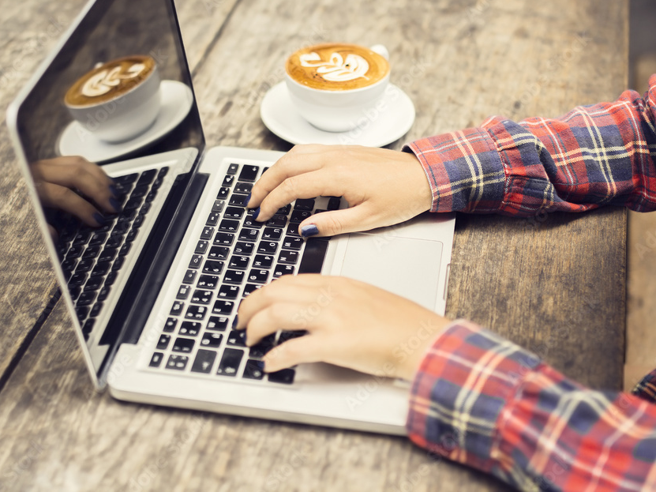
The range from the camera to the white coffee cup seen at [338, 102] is 38.9 inches.
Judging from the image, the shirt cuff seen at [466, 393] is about 4.5 inches long.
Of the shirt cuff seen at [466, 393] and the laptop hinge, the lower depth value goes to the shirt cuff.
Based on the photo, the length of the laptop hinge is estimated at 9.2 inches.
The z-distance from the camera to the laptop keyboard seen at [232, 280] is 33.3 inches.
